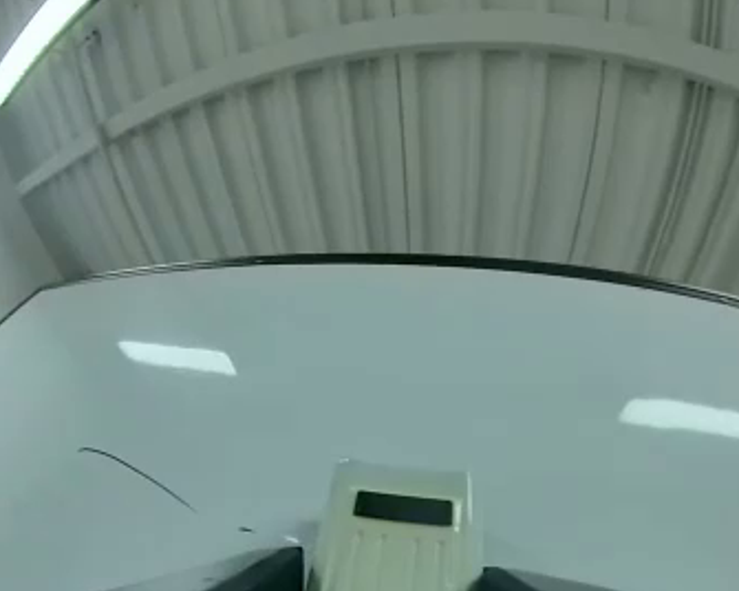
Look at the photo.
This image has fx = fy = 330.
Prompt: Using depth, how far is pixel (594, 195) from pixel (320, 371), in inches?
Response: Around 54.0 in, point to point.

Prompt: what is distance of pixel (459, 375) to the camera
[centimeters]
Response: It's 17.5 cm away.

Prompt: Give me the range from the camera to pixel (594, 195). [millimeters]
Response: Looks like 1150 mm.

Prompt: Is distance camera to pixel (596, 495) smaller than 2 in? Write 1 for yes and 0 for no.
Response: 0

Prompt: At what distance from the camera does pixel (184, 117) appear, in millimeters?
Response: Roughly 1556 mm.

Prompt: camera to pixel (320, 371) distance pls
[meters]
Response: Roughly 0.195 m.

